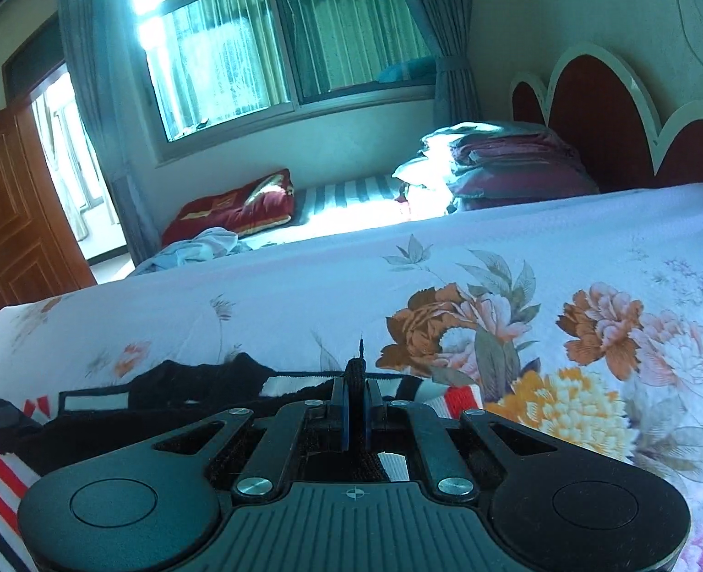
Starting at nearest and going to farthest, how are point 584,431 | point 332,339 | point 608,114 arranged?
point 584,431 < point 332,339 < point 608,114

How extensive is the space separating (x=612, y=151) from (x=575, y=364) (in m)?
1.082

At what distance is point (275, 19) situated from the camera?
1.371 meters

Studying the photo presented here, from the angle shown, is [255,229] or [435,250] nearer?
[435,250]

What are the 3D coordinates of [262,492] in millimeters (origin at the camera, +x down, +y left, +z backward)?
(37, 16, -52)

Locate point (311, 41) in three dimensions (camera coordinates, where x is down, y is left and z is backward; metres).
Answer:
(-1.382, 0.224, -1.555)

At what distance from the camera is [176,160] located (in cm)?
166.2

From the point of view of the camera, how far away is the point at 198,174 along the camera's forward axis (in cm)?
170.8

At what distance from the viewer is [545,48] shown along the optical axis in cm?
106.8

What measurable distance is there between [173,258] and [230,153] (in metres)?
1.089

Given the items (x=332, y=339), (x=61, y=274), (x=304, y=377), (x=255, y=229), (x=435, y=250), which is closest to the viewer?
(x=304, y=377)

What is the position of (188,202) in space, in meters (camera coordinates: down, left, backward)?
(-0.470, 0.898, -1.692)

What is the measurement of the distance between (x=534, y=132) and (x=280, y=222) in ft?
3.267

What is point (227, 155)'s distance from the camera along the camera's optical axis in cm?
167.5

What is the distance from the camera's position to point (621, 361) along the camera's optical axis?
206mm

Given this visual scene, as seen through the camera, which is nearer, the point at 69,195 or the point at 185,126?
the point at 185,126

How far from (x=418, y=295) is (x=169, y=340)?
0.939 ft

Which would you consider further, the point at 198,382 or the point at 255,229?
the point at 255,229

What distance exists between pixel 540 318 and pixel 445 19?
168.8 centimetres

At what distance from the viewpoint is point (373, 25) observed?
1569 millimetres

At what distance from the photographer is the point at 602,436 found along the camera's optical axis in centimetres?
16.5

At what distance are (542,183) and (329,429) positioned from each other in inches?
35.14

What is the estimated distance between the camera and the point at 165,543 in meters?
0.035
